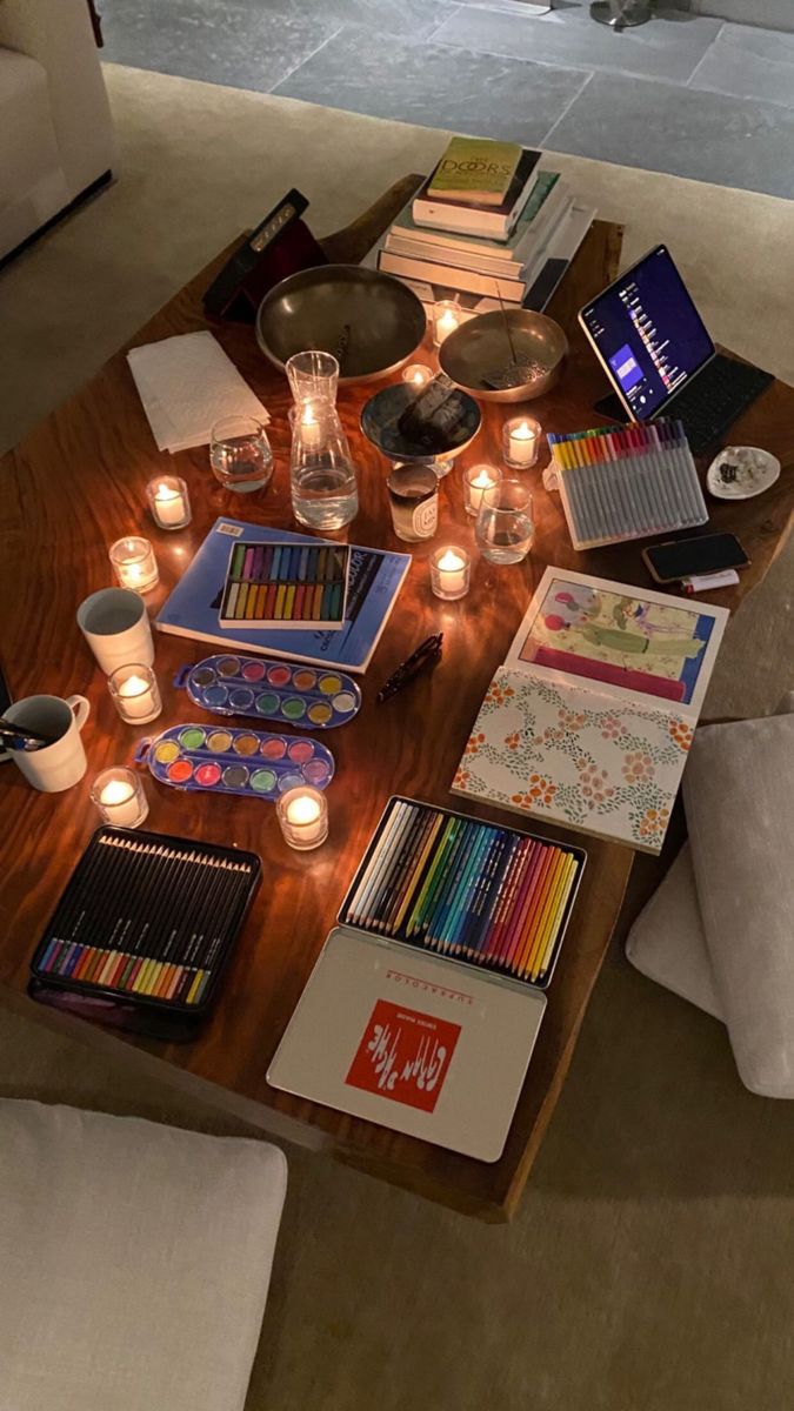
Exceeds 0.6 ft in width: the black pencil case?
yes
Please tell me how long the blue book cover is. Roughly is fine. Tell me briefly.
1 ft.
Is the blue book cover farther from the camera than the black pencil case, or is it the other way around? Tell me briefly.
the blue book cover
Where along the depth axis is the watercolor paint palette seen at 234,761, counting from the camera? Roughly is fine. Tell me briefly.
It's 5 ft away.
